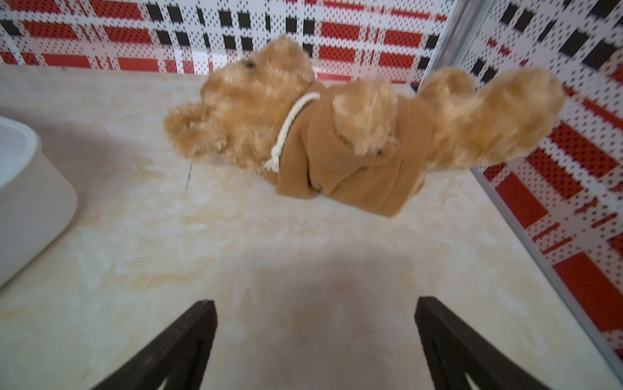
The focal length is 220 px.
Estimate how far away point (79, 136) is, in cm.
27.0
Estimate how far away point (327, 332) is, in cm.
16.6
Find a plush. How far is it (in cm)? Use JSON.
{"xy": [351, 142], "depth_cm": 12.3}
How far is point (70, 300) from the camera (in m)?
0.162
